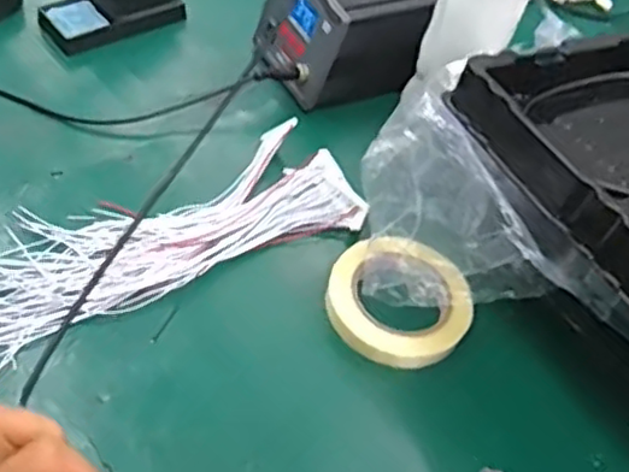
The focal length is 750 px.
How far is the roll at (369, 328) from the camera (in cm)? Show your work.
Edge pixels: (324, 305), (474, 305)
True span ~ 12.5 cm
Apparent span = 474 - 324 = 150 px
Depth = focal length * true span / apparent span = 750 * 12.5 / 150 = 62.5 cm
